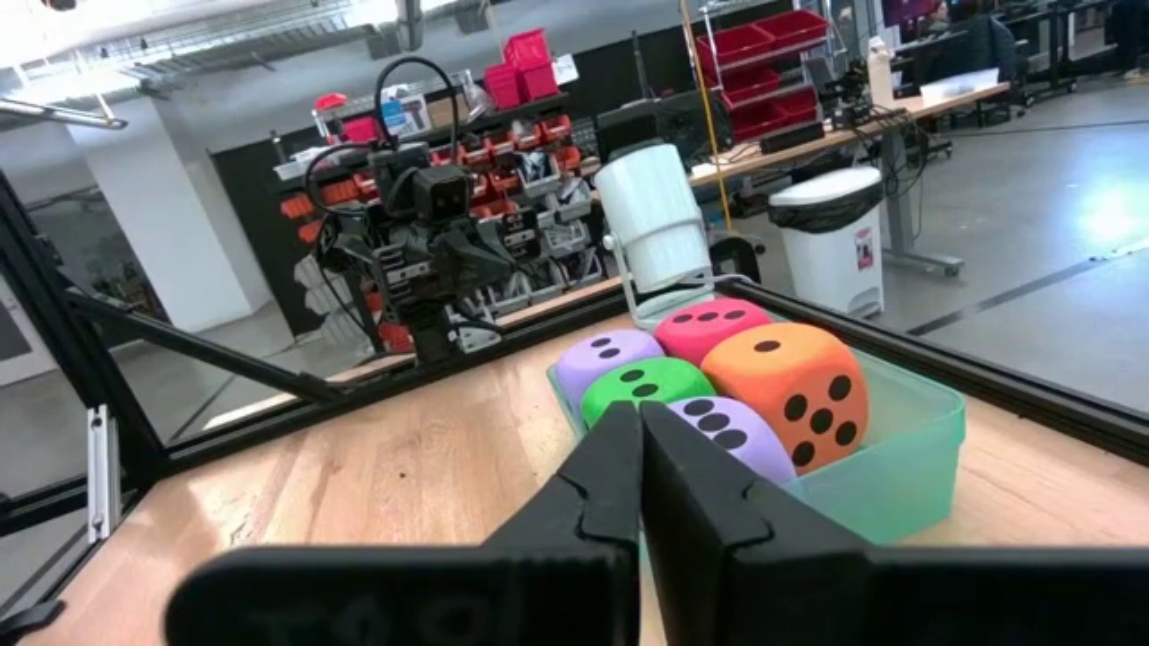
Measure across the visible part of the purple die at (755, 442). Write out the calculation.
Actual span ≈ 5.8 cm
Edges: (698, 399), (794, 472)
Span in the image = sqrt((794 - 698)^2 + (472 - 399)^2) = 121 px
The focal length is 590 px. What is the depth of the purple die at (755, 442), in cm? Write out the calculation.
Distance = focal length * actual span / span in the image = 590 * 5.8 / 121 = 28.3 cm
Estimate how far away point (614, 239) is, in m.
0.68
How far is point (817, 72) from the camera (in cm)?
292.7
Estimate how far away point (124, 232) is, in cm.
449.6
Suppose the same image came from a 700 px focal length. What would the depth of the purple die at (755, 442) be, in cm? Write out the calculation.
Distance = focal length * actual span / span in the image = 700 * 5.8 / 121 = 33.6 cm
